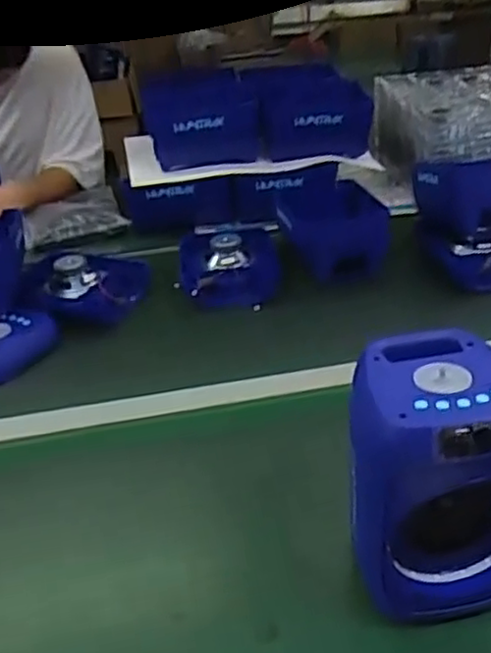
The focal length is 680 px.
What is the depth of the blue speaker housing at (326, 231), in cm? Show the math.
Opposite edges: (277, 223), (389, 223)
Physical span ≈ 22.0 cm
Apparent span = 389 − 277 = 112 px
Depth = focal length × physical span / apparent span = 680 × 22.0 / 112 = 133.6 cm
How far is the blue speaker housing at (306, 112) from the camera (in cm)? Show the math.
Opposite edges: (240, 72), (367, 149)
Physical span ≈ 34.3 cm
Apparent span = √((367 − 240)² + (149 − 72)²) = 149 px
Depth = focal length × physical span / apparent span = 680 × 34.3 / 149 = 156.5 cm
